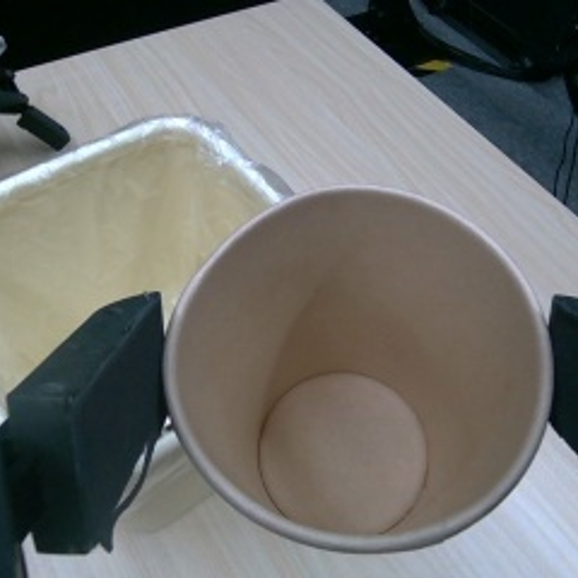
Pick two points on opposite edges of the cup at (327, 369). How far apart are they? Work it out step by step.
Physical size ≈ 6.6 cm
Edge pixels: (164, 369), (550, 369)
Size in the image = 550 - 164 = 386 px
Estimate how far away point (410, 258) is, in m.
0.121
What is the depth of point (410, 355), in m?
0.156
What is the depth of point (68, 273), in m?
0.311
